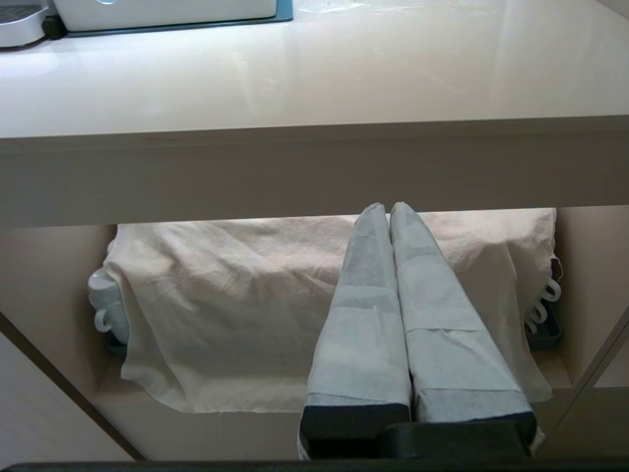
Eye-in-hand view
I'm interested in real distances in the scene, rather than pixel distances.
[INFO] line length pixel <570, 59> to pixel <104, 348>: 0.806 m
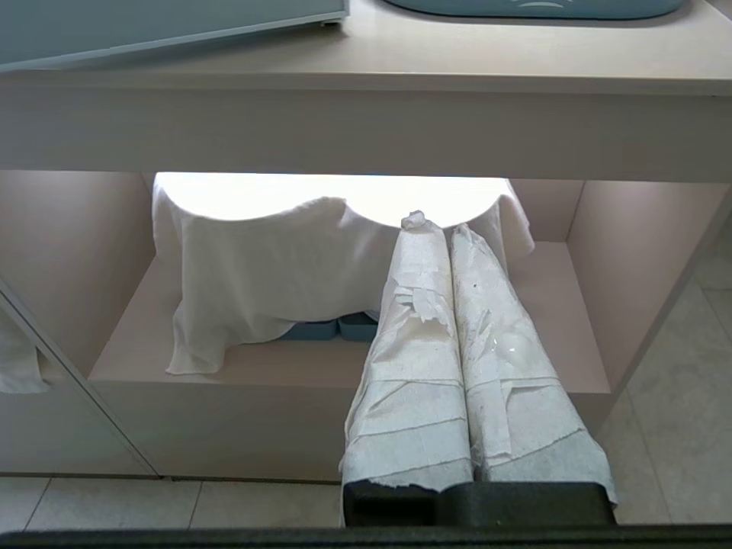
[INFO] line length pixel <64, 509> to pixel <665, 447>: 1.292 m
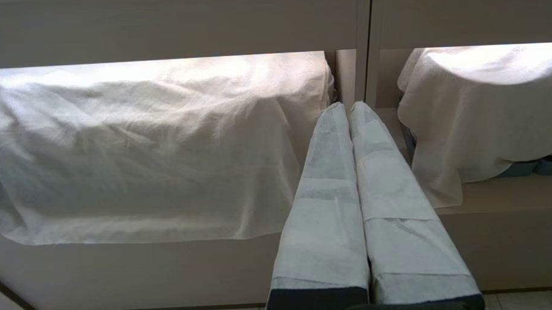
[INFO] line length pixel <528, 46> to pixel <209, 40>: 0.599 m
